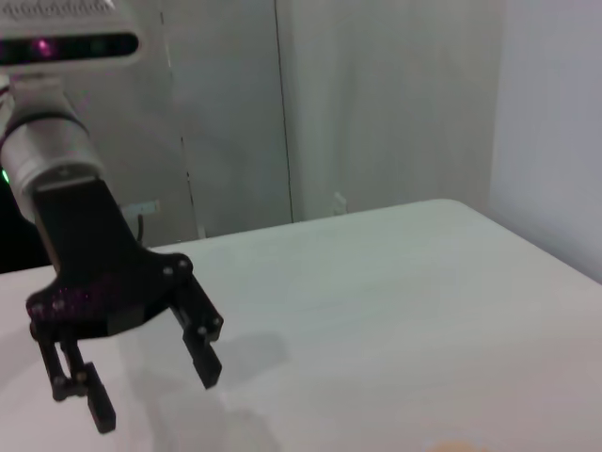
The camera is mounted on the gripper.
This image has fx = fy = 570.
Prompt: Which one is more in the foreground, point (207,284) or point (280,426)?
Response: Point (280,426).

Prompt: Which one is more in the foreground, point (282,354) or point (405,276)?
Response: Point (282,354).

Prompt: Which one is more in the foreground, point (576,240) or point (301,364)?
Response: Point (301,364).

Prompt: Point (197,23) — depth?
Response: 1.565 m.

Prompt: Measure point (576,240) to point (197,23), straight line.
Response: 1.268 m.

